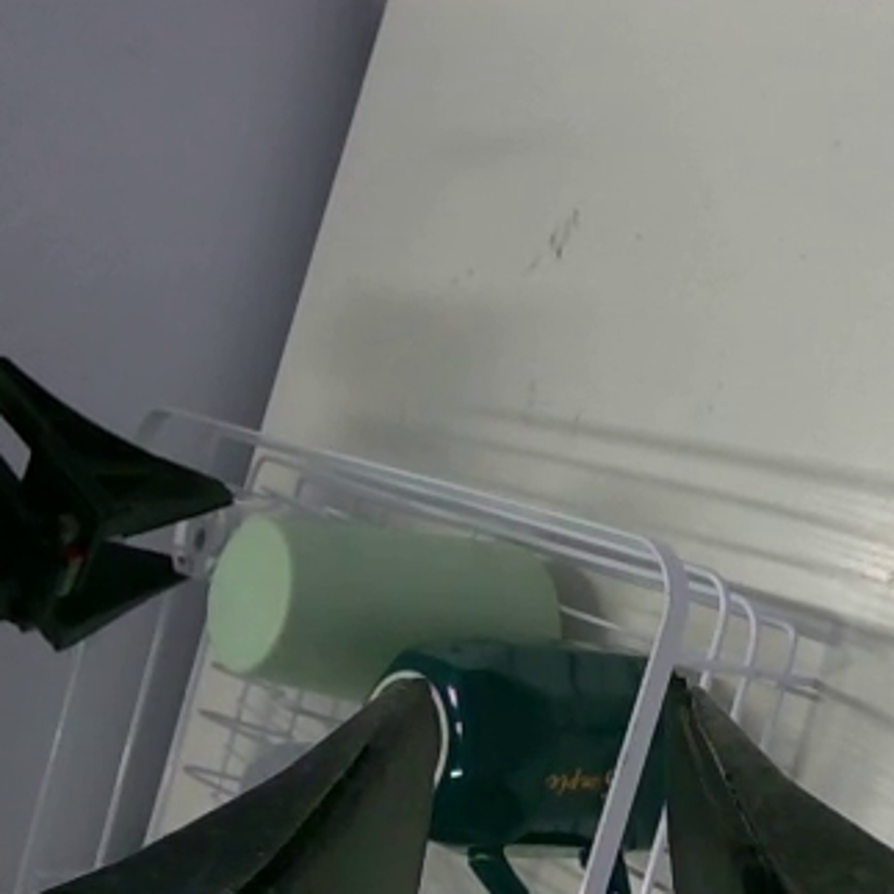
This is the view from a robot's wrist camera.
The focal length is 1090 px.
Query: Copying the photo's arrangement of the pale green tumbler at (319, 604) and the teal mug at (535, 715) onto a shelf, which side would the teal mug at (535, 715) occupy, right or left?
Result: right
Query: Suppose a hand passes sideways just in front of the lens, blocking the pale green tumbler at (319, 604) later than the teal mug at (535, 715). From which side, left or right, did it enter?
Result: right
